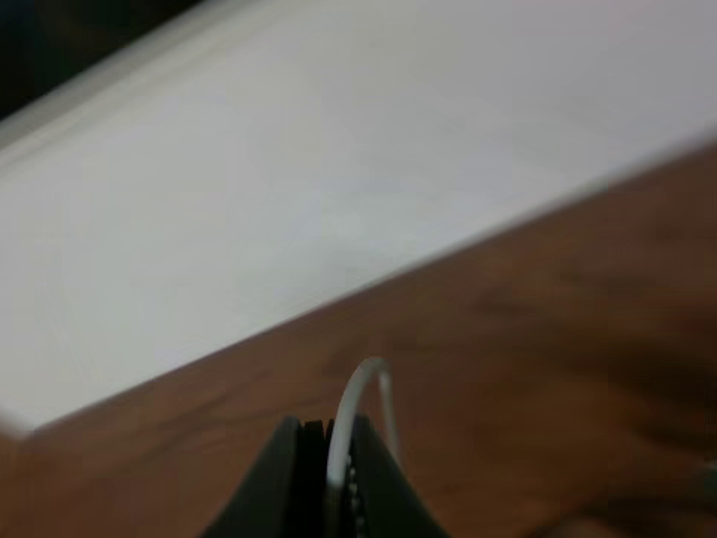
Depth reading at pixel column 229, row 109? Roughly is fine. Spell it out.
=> four hundred fifty-seven millimetres
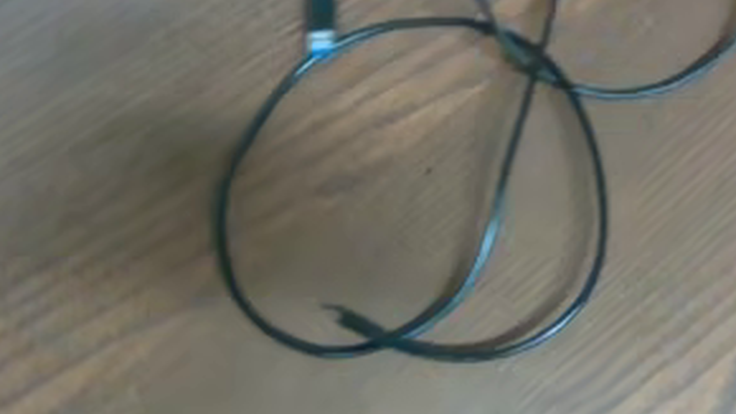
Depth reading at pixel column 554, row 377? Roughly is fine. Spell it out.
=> three hundred seventy-three millimetres
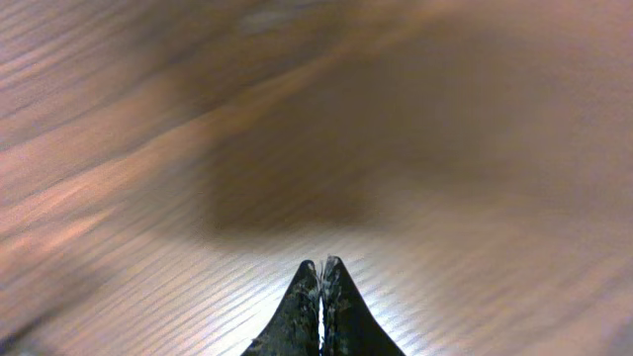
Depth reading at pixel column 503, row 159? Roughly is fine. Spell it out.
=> one hundred sixty-five millimetres
